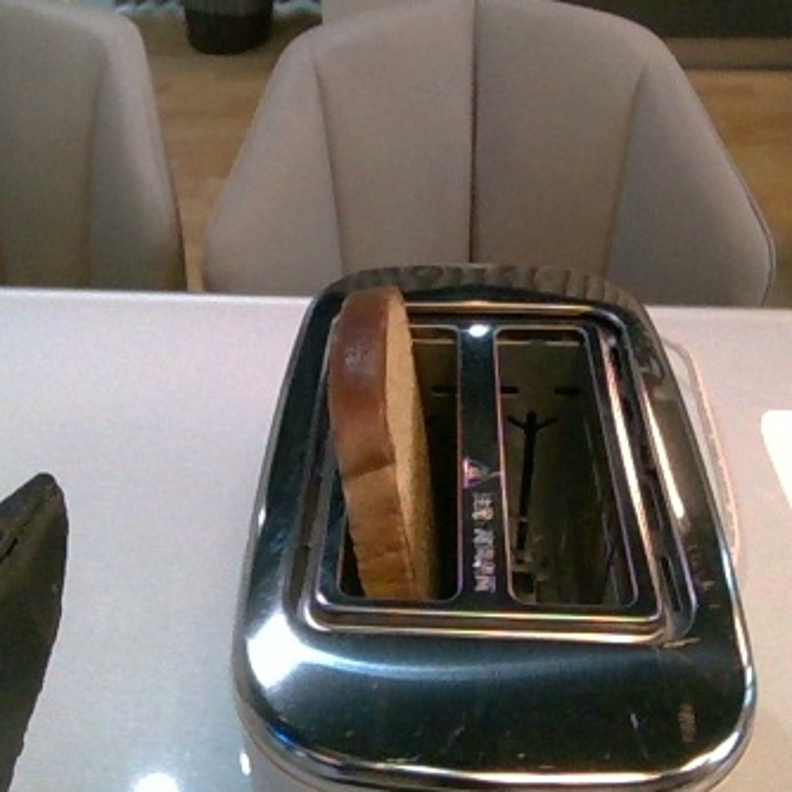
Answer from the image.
[request] Please estimate the fingertips' distance from the bread.
[A] 95 mm
[B] 186 mm
[reply] B
[request] Please estimate the fingertips' distance from the toaster.
[A] 122 mm
[B] 86 mm
[C] 61 mm
[D] 172 mm
[reply] D
